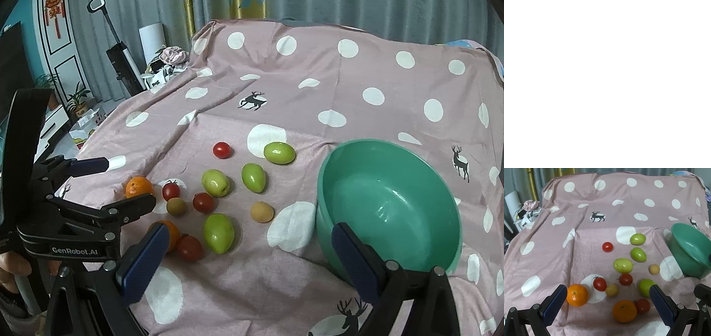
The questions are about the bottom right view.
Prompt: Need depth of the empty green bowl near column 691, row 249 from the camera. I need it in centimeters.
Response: Somewhere near 28.3 centimeters.

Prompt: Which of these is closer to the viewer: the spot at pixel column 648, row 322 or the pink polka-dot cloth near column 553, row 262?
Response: The spot at pixel column 648, row 322 is closer to the camera.

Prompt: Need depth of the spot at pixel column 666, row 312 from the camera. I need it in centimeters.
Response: About 6.1 centimeters from the camera.

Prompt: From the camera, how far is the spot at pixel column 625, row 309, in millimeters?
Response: I'd estimate 144 millimeters.

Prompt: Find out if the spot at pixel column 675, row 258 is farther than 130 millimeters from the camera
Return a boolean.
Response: True

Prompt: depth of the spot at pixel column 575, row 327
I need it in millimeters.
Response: Depth: 127 millimeters.

